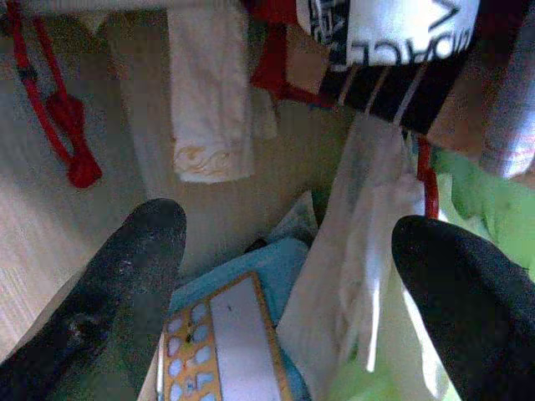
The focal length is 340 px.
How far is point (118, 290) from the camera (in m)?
0.060
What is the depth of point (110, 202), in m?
0.452
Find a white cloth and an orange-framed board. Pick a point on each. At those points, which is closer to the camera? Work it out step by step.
White cloth: pixel (210, 100), depth ≈ 33.4 cm
Orange-framed board: pixel (226, 342), depth ≈ 54.7 cm
Depths: 33.4 < 54.7
Closer to the camera: white cloth
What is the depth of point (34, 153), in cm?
31.5
